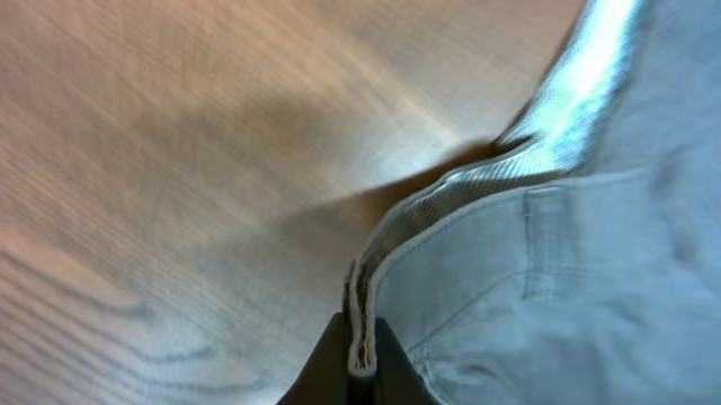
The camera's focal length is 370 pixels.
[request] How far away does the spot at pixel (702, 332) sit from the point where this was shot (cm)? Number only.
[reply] 20.2
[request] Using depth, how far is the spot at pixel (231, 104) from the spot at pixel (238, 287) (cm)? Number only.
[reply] 9.1
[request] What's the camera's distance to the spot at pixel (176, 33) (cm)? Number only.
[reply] 17.5
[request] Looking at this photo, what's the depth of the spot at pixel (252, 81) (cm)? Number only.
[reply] 17.9
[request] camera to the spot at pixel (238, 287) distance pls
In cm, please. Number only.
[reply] 18.4
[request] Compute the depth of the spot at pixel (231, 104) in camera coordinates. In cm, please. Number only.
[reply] 17.9
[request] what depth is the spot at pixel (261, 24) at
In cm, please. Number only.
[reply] 17.8
